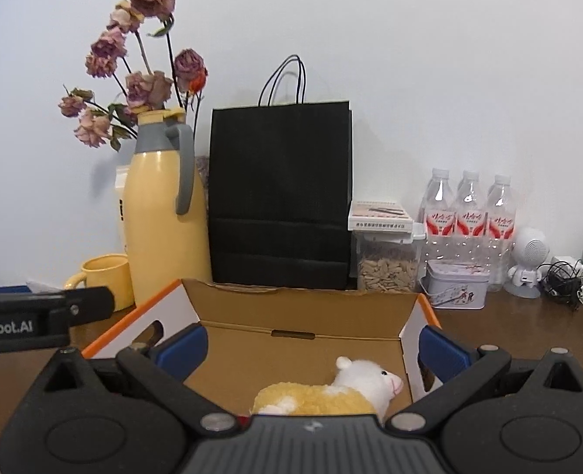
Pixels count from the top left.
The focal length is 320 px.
The range from the camera to the spot at x=437, y=12 is 48.2 cm.
Measured point to point, the spot at x=351, y=55 and the spot at x=261, y=404 are 59.8 cm apart.
From the lens, the spot at x=330, y=260 is about 53.5 cm away.
From where the picture was taken, the spot at x=351, y=55 is about 55.2 cm away.
The vector from the spot at x=350, y=382 to the spot at x=437, y=12 has a length of 66.1 cm.
In this photo, of the spot at x=533, y=317 and the spot at x=261, y=404, the one closer to the camera is the spot at x=261, y=404.
